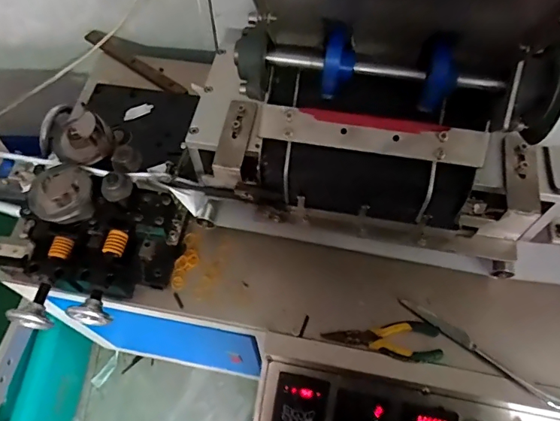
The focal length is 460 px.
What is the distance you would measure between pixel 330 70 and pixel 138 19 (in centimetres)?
59.5

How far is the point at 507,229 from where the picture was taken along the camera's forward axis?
63.2cm

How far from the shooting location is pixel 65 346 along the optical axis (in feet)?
3.30

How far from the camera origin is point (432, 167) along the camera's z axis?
1.814 feet

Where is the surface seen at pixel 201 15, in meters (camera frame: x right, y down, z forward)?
(-0.154, -0.378, 0.911)

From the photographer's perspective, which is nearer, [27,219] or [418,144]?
[418,144]

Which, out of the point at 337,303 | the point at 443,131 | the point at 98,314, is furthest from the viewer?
the point at 337,303

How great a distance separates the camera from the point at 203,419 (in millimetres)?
1121

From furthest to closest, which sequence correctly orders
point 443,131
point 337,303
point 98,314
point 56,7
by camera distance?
point 56,7 → point 337,303 → point 98,314 → point 443,131

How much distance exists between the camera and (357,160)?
1.860ft

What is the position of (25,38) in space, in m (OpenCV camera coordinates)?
(-0.544, -0.364, 0.975)

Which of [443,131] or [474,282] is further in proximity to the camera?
[474,282]

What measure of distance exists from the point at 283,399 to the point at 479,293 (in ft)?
1.04

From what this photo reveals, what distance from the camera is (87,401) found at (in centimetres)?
114.1

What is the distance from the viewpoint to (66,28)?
939 mm

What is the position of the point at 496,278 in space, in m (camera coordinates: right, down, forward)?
(0.301, 0.097, 0.654)

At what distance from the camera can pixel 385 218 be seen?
2.069 feet

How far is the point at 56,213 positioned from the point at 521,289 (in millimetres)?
660

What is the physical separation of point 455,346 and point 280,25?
0.47 metres

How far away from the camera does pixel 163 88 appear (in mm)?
871

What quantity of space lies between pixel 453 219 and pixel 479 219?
1.44 inches

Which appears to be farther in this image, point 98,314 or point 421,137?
point 98,314

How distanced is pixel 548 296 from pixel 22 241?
0.76 m
